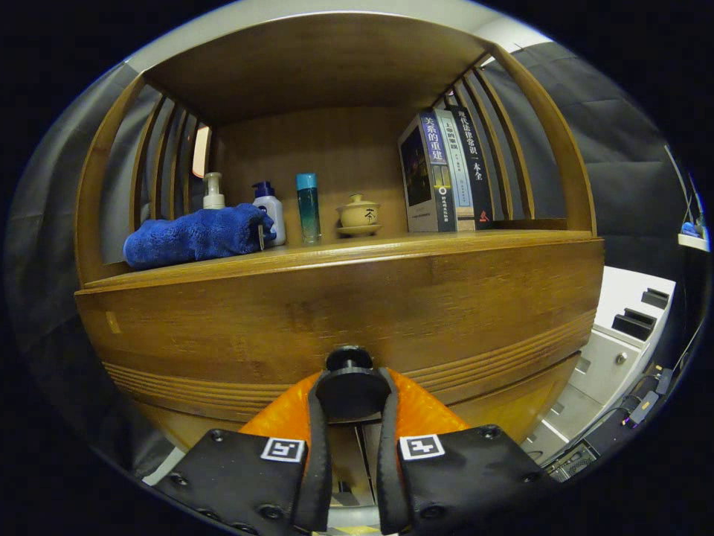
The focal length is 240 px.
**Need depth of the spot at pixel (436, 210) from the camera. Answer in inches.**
approx. 14 in

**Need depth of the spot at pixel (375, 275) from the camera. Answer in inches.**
approx. 6 in

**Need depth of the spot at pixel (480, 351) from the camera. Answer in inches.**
approx. 6 in

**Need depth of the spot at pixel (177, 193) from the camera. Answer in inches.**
approx. 13 in

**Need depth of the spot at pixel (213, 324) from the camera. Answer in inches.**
approx. 5 in

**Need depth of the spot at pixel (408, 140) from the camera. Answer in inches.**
approx. 16 in

